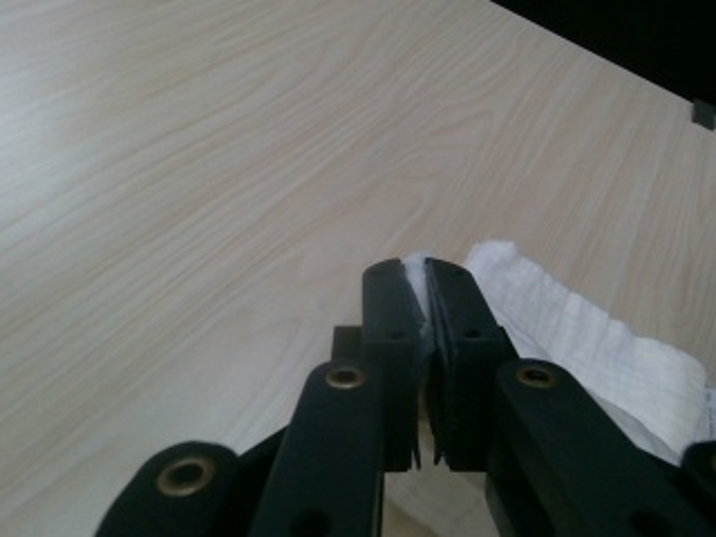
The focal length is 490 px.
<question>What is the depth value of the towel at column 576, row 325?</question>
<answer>6.3in.</answer>
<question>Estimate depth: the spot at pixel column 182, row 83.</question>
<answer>12.3in.</answer>
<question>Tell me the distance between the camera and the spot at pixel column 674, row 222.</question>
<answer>13.1in.</answer>
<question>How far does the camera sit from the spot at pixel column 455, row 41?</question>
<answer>16.7in.</answer>
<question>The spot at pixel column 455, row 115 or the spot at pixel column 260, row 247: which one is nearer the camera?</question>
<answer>The spot at pixel column 260, row 247.</answer>
